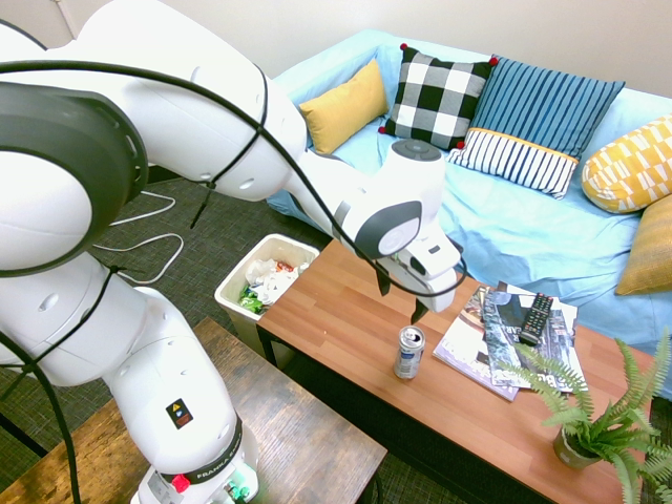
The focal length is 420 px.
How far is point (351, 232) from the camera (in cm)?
53.8
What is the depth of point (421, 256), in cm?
61.9
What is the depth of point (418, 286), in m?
0.680
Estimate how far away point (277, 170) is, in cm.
35.7
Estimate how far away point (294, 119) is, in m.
0.357
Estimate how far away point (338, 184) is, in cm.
56.4
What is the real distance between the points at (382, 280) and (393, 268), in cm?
7.9
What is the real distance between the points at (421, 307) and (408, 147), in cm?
28.8
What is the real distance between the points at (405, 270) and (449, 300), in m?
0.086
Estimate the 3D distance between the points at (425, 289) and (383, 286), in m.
0.151
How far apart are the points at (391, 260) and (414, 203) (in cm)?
19.3
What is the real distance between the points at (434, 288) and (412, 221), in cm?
13.7
